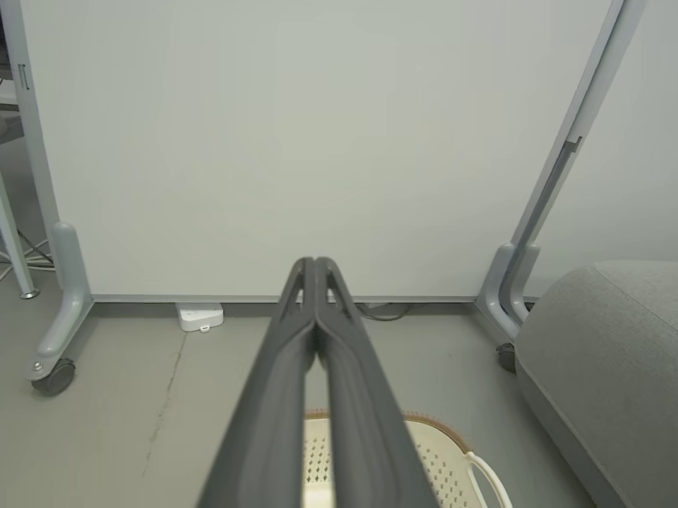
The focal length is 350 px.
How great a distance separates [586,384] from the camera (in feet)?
1.745

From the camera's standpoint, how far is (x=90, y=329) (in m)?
0.712

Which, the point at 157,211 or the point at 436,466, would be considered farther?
the point at 157,211

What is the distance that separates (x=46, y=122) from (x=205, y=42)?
29.0 centimetres

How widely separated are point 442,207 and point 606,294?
1.072ft

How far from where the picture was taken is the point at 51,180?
0.560 meters

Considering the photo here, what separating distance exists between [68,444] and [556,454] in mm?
834

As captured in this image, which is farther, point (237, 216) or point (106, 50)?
point (237, 216)

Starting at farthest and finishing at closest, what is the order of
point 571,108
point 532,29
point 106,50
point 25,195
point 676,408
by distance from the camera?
point 25,195 > point 571,108 > point 532,29 > point 106,50 > point 676,408

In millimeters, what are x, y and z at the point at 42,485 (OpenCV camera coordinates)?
(-420, 329, 456)

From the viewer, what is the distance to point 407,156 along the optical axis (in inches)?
26.43

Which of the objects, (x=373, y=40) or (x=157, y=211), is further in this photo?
(x=157, y=211)

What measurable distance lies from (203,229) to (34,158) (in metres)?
0.297

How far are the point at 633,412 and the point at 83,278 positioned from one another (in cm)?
93.2

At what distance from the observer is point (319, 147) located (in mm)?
628

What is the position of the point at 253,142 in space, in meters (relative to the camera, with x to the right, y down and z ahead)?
(-0.152, -0.198, 0.598)

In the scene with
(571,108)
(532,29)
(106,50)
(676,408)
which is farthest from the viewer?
(571,108)

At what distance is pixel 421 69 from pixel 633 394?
1.898 feet

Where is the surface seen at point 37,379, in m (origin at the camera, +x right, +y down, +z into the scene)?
(-0.494, 0.208, 0.534)

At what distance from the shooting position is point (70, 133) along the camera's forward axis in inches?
20.88

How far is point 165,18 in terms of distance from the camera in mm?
480

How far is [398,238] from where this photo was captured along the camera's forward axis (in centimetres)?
76.7

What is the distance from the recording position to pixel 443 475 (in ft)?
1.558
